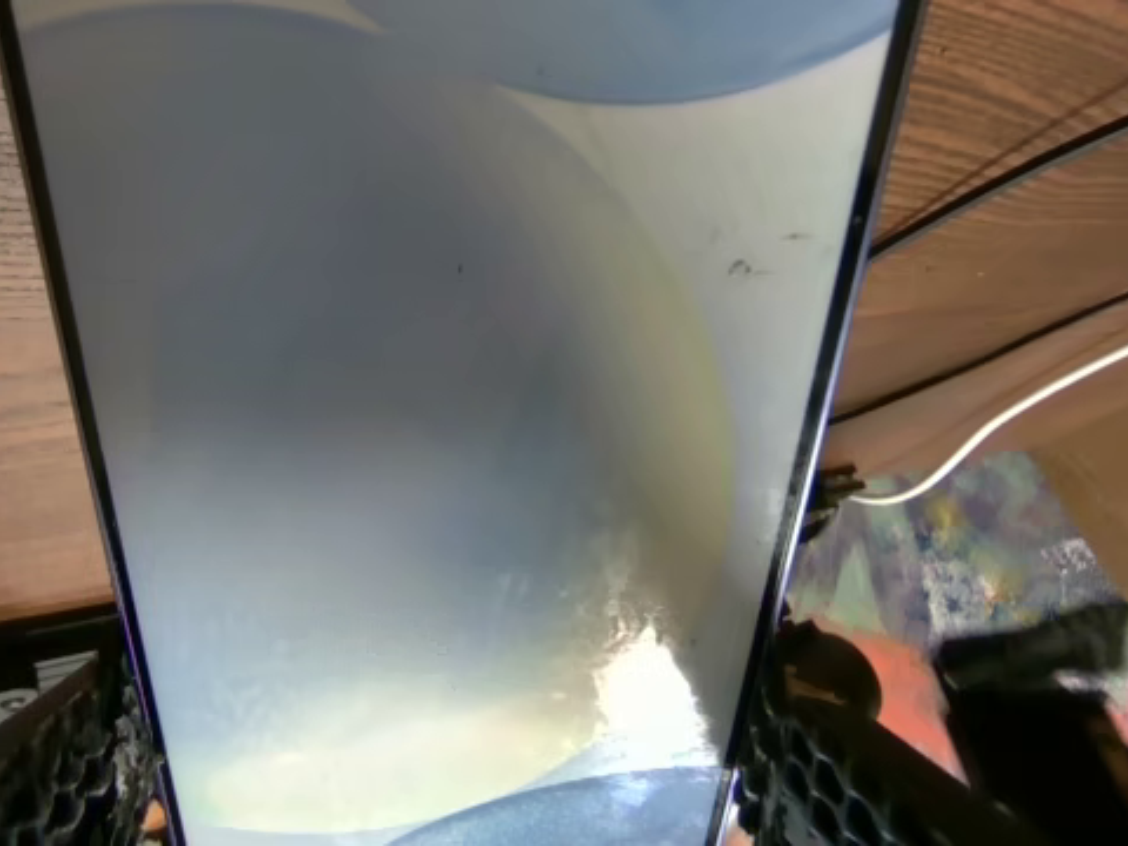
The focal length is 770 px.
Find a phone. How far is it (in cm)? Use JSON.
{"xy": [450, 231], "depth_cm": 7.2}
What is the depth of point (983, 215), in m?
0.247
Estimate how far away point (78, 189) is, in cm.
6.9
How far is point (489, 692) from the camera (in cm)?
9.9
